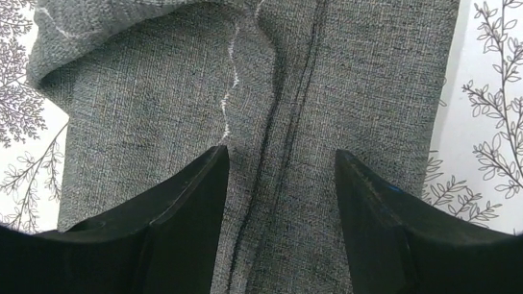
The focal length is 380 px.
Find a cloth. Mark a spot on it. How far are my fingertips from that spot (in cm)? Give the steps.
Where the fingertips would meet: at (280, 156), depth ~ 14.9 cm
Cloth: at (279, 36), depth ~ 14.6 cm
Forward = object depth - fingertip depth = 14.6 - 14.9 = -0.3 cm
Right of the fingertips ~ 0.0 cm
Down from the fingertips ~ -4.7 cm
Distance = sqrt(forward**2 + right**2 + down**2) = sqrt((-0.3)**2 + 0.0**2 + (-4.7)**2) = 4.7 cm
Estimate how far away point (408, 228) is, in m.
0.072
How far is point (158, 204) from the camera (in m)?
0.088
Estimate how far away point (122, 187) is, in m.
0.162
